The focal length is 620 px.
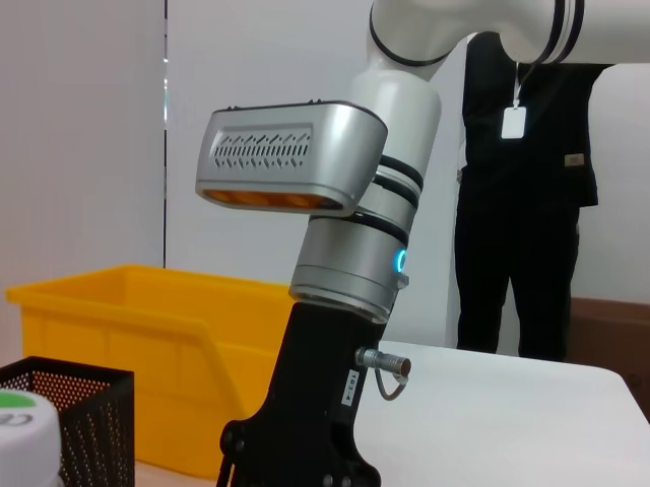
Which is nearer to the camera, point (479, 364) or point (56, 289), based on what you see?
point (56, 289)

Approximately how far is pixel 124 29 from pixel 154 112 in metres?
0.11

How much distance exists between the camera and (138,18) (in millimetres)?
780

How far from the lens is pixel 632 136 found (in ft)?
8.07

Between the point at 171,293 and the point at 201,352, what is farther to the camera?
the point at 171,293

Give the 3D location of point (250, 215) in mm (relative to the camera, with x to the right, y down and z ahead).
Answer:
(-94, -43, 855)

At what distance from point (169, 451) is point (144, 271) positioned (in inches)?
7.72

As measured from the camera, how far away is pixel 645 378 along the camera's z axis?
2.44 metres

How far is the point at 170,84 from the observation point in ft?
2.79

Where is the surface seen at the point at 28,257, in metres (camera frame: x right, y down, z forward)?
(-0.290, 0.011, 0.627)

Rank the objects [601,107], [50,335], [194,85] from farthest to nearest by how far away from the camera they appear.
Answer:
[601,107]
[194,85]
[50,335]

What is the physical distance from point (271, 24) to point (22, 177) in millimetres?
376

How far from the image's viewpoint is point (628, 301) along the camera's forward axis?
101.60 inches

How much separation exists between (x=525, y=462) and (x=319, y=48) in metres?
0.55

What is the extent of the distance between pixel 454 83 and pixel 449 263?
227 mm

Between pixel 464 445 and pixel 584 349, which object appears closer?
pixel 464 445

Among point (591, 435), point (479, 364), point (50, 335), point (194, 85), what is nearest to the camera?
point (50, 335)

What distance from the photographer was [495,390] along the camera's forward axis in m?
0.65

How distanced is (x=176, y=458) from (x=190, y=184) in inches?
19.17

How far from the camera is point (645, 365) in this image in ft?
7.96

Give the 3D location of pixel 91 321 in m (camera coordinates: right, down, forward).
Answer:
(-0.165, 0.055, 0.455)

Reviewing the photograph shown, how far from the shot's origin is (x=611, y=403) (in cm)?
62.6

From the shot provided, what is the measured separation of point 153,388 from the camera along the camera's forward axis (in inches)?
17.47
